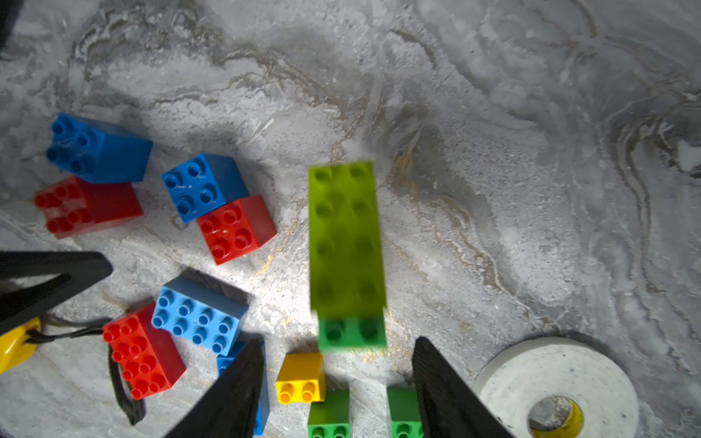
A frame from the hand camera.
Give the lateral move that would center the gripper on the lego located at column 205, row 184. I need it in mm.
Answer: left by 84 mm
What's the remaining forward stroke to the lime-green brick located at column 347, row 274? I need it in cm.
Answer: 2.1 cm
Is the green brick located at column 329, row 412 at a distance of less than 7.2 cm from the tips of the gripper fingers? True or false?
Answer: false
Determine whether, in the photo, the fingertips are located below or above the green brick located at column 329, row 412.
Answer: above
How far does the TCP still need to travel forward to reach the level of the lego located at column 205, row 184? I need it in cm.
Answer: 8.0 cm
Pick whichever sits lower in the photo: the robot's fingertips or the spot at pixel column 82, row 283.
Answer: the robot's fingertips
